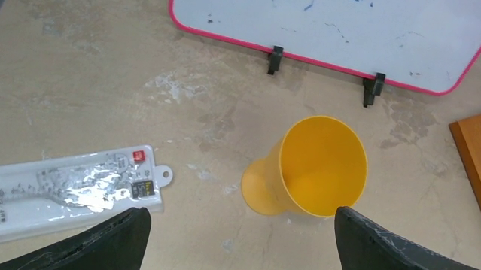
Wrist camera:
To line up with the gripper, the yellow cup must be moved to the left in this image.
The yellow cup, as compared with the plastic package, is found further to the right in the image.
